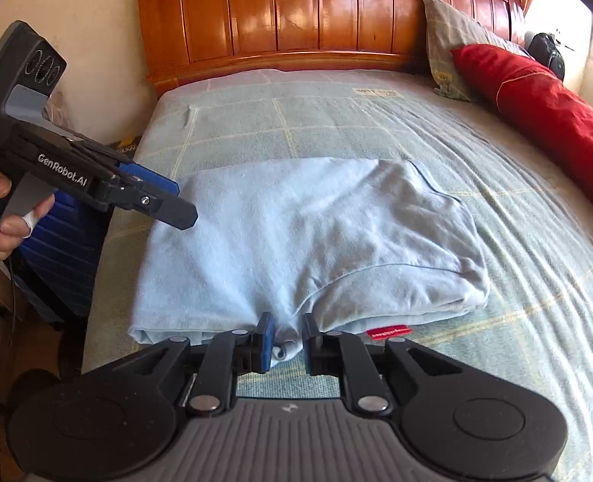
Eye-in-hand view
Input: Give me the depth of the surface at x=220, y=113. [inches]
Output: 18.0 in
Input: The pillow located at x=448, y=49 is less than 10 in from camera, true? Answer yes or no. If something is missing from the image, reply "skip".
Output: No
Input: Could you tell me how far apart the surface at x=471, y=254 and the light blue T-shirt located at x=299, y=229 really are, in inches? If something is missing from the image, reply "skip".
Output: 5.7 in
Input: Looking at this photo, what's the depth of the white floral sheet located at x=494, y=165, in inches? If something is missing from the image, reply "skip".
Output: skip
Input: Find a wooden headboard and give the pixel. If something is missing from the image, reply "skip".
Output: x=281, y=26
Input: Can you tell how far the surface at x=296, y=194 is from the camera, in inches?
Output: 9.9 in
